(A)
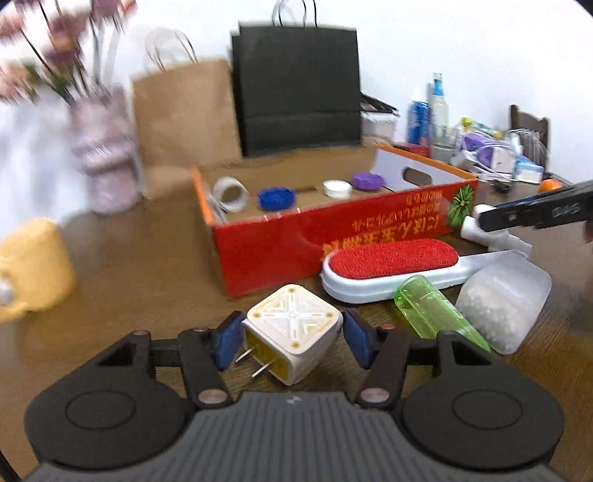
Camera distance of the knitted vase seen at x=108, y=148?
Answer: Around 39.2 cm.
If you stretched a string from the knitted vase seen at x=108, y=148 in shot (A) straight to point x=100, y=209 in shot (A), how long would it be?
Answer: Around 12.5 cm.
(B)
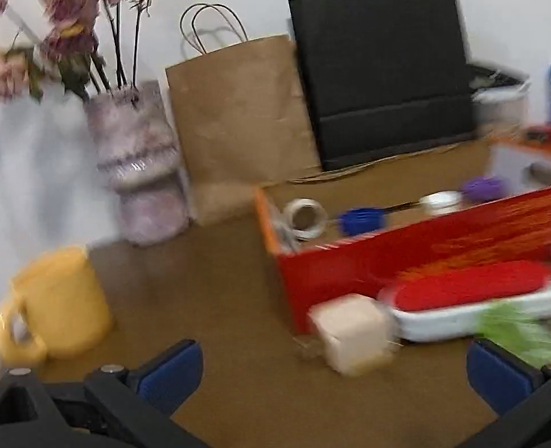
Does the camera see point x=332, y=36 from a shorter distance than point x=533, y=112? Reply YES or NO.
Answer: YES.
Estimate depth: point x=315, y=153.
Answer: Around 64.2 cm.
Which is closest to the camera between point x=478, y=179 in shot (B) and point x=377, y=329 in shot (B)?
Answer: Point x=377, y=329 in shot (B).
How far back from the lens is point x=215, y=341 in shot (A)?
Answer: Around 10.0 cm.
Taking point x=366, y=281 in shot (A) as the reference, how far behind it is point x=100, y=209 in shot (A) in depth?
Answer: Around 24.1 cm.
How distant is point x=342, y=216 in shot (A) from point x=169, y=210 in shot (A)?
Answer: Around 32.2 cm.
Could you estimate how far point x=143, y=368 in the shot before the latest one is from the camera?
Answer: Around 7.0 cm.
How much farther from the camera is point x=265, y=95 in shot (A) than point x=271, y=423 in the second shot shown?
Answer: 22.6 cm.
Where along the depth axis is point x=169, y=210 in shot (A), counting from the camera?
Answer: Around 42.9 cm.
